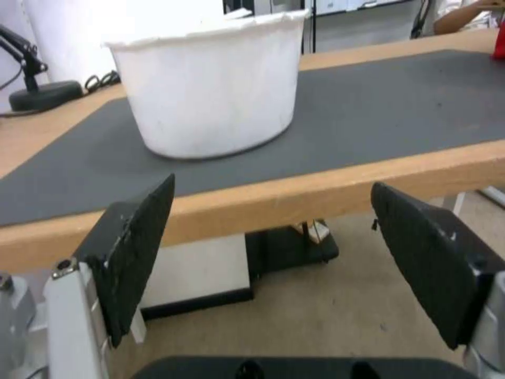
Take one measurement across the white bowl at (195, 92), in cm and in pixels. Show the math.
True span ≈ 18.3 cm
Edge pixels: (130, 105), (297, 72)
Span in pixels = sqrt((297 - 130)^2 + (105 - 72)^2) = 170 px
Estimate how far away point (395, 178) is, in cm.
23.2
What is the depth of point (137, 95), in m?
0.255
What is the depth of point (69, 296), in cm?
7.0
